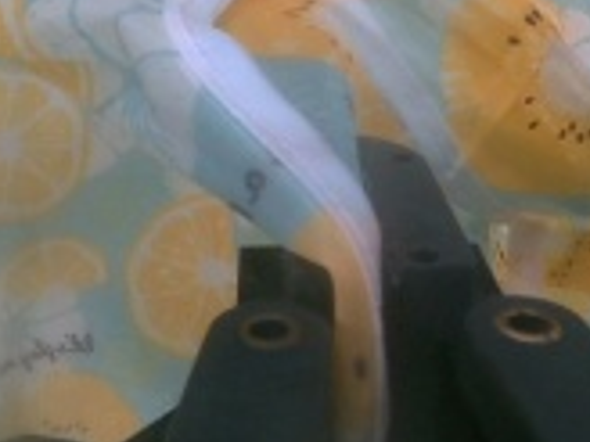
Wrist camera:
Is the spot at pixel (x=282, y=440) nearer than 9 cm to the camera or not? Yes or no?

Yes

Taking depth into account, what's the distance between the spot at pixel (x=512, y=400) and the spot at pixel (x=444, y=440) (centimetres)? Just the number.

1.8

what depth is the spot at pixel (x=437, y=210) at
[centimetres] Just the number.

9.2

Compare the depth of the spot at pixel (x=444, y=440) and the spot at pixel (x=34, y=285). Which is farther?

spot at pixel (x=34, y=285)

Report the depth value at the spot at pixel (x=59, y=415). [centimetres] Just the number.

20.8

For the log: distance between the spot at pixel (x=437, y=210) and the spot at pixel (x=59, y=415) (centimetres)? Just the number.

15.0

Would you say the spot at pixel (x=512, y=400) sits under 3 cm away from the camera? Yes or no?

No

